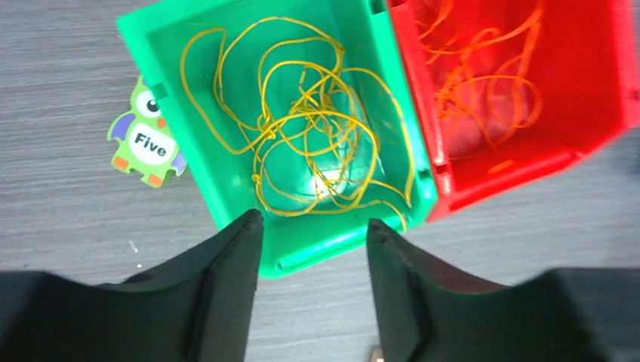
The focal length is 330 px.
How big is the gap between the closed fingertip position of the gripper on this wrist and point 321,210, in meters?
0.10

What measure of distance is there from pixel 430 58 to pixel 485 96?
5.4cm

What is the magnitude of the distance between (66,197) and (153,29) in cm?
17.4

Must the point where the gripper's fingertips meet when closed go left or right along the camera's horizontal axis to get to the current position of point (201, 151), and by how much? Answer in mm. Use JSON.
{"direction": "left", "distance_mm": 57}

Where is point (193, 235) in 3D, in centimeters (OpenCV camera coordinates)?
(-10.2, 4.3, 26.2)

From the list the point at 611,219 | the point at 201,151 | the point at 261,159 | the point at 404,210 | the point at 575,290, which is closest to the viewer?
the point at 575,290

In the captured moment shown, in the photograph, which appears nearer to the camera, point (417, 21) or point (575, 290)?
point (575, 290)

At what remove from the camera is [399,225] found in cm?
22.3

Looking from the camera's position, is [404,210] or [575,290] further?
[404,210]

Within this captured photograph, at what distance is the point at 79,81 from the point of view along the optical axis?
223 mm

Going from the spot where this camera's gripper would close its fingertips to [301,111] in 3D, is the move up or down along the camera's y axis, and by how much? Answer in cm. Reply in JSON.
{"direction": "up", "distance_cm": 6.5}

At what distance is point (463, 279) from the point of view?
7.3 cm

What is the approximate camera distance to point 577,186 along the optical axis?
27.7 centimetres

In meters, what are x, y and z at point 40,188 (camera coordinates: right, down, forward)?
(-0.209, 0.005, 0.241)

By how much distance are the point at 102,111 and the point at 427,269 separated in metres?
0.24

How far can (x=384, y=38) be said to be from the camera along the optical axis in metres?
0.16

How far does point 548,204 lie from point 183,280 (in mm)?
309

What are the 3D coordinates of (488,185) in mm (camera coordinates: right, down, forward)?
(114, 3, 219)

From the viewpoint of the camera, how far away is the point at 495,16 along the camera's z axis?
0.745 ft

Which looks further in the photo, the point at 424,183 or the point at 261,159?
the point at 261,159

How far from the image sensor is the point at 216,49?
20.0 cm

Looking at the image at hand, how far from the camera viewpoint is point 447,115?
0.816ft

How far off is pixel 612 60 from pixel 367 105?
5.27 inches

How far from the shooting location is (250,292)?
0.12m

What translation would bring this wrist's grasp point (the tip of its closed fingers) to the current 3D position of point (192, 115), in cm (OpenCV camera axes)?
(-6.2, -5.2, 1.8)

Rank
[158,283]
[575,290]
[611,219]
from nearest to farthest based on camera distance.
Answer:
1. [575,290]
2. [158,283]
3. [611,219]

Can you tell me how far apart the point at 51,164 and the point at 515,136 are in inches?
13.73
